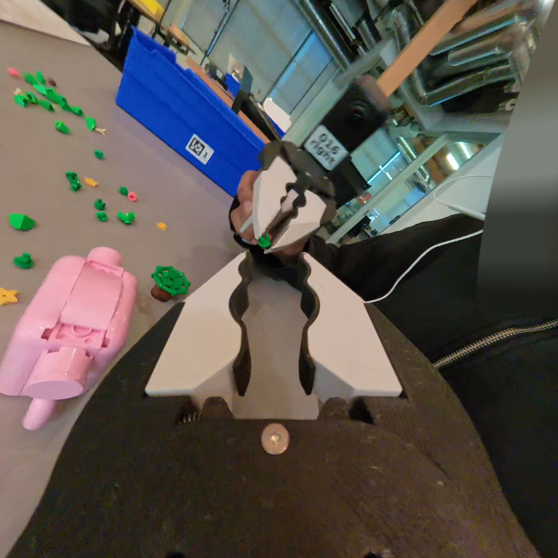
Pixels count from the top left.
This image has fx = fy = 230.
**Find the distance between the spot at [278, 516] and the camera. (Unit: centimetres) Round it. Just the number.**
4

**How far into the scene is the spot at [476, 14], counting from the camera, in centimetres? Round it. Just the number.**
191

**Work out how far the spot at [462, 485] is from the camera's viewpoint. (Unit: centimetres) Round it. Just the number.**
5

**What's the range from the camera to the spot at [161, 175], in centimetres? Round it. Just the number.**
32

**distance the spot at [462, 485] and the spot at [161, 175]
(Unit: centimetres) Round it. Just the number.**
39

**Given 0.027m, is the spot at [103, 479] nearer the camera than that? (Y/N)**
N

